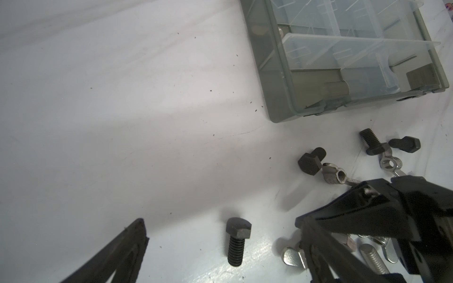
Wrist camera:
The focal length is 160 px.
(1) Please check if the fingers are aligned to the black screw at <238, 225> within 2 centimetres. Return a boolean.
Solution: False
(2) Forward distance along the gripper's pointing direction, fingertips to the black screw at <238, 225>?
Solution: 3 centimetres.
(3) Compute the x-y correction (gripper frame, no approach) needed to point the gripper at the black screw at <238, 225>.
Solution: Right by 1 centimetre and down by 4 centimetres.
